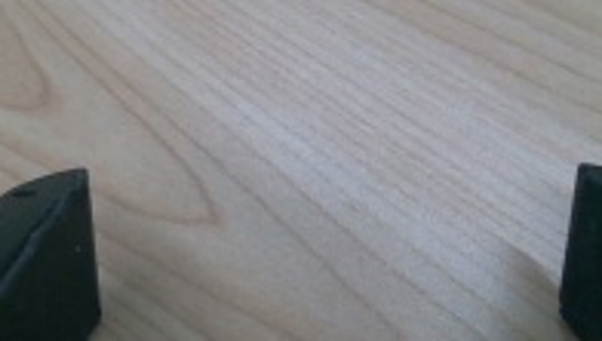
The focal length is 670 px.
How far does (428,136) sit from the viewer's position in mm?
123

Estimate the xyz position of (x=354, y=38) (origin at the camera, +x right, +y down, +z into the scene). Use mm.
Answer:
(11, -26, 132)

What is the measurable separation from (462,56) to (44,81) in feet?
0.264

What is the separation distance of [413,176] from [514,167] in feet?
0.061

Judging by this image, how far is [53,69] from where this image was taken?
126 millimetres

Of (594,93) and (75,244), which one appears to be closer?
(75,244)

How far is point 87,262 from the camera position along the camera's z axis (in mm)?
86

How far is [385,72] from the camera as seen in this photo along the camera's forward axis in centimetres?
12.9

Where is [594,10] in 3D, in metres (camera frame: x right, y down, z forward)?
(0.060, -0.033, 0.138)

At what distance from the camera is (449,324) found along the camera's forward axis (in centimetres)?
10.8

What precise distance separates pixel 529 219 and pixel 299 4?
0.200 ft

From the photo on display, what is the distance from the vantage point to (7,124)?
121 millimetres

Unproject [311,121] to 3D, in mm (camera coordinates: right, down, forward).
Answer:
(2, -9, 124)

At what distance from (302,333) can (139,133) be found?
0.047m

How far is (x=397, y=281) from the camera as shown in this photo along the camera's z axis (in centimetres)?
11.1

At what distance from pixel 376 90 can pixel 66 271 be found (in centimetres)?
6.9

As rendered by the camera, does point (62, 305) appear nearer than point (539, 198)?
Yes

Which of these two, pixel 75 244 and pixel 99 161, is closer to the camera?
pixel 75 244

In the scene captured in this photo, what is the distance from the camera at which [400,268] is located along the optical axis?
0.367 feet

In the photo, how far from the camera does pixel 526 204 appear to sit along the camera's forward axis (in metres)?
0.118
